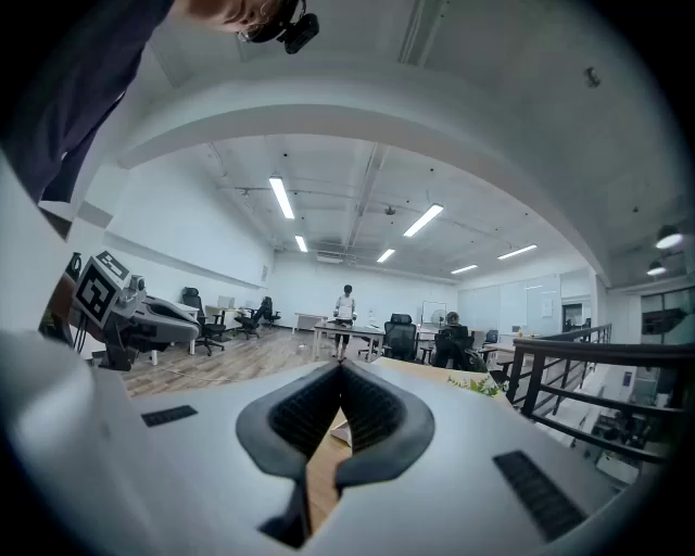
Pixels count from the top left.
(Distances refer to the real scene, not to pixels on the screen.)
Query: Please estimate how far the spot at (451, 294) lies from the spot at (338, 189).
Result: about 5.62 m
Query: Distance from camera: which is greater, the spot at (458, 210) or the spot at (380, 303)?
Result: the spot at (380, 303)
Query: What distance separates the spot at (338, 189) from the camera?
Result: about 3.05 m
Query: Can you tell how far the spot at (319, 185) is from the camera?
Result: about 2.96 m
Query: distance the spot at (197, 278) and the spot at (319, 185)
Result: about 3.03 m
